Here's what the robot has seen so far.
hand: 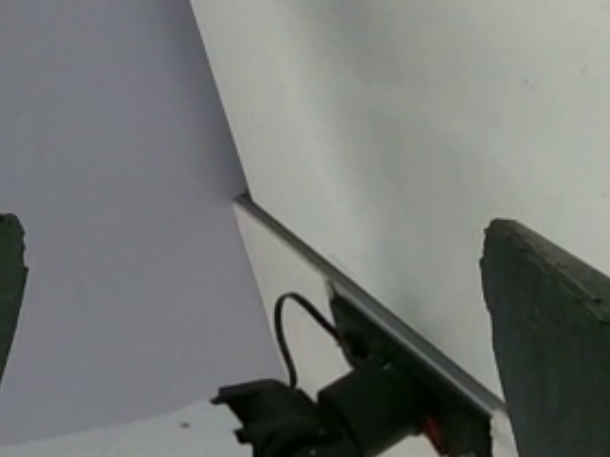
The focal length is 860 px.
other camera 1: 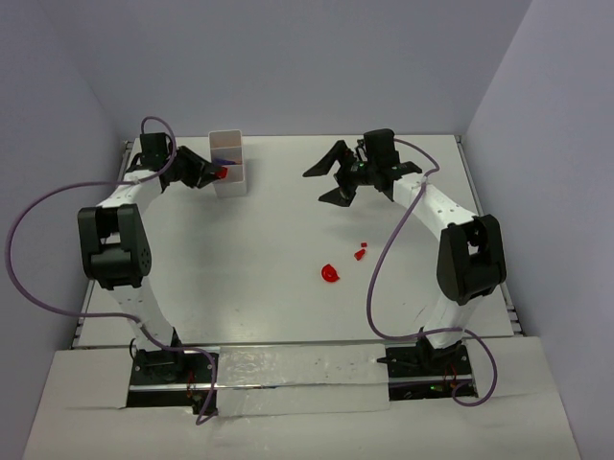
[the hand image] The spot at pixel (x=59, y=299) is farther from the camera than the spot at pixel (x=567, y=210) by 43.8 cm.
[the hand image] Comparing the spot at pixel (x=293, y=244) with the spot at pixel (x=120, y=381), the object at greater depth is the spot at pixel (x=120, y=381).
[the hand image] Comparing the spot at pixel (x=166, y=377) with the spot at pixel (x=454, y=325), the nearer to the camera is the spot at pixel (x=454, y=325).
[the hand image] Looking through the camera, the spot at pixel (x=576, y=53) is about 34.1 cm away.
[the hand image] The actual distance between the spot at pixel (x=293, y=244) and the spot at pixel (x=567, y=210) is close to 40.5 cm.
